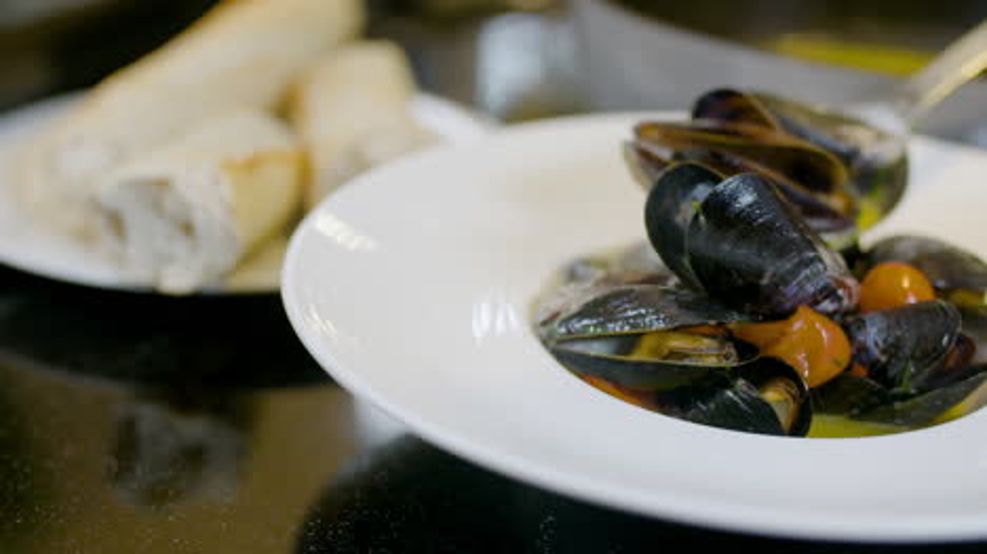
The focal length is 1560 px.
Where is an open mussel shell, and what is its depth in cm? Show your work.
Position in the image: (753, 154)
Edges: (637, 125), (848, 180)
Size in pixels = sqrt((848 - 637)^2 + (180 - 125)^2) = 218 px
Real size ≈ 6.3 cm
Depth = focal length * real size / size in pixels = 1560 * 6.3 / 218 = 45.1 cm
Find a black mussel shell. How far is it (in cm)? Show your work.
Position in the image: (627, 323)
Edges: (540, 335), (756, 319)
Size in pixels = sqrt((756 - 540)^2 + (335 - 319)^2) = 217 px
Real size ≈ 5.7 cm
Depth = focal length * real size / size in pixels = 1560 * 5.7 / 217 = 41.0 cm
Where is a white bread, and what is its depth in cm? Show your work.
Position in the image: (201, 201)
Edges: (112, 253), (296, 144)
Size in pixels = sqrt((296 - 112)^2 + (253 - 144)^2) = 214 px
Real size ≈ 6.9 cm
Depth = focal length * real size / size in pixels = 1560 * 6.9 / 214 = 50.3 cm
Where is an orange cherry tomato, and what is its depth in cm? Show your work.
Position in the image: (802, 344)
Edges: (730, 325), (848, 357)
Size in pixels = sqrt((848 - 730)^2 + (357 - 325)^2) = 122 px
Real size ≈ 3.3 cm
Depth = focal length * real size / size in pixels = 1560 * 3.3 / 122 = 42.2 cm
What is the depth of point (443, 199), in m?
0.467
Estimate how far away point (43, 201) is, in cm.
54.4
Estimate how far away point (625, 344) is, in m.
0.408
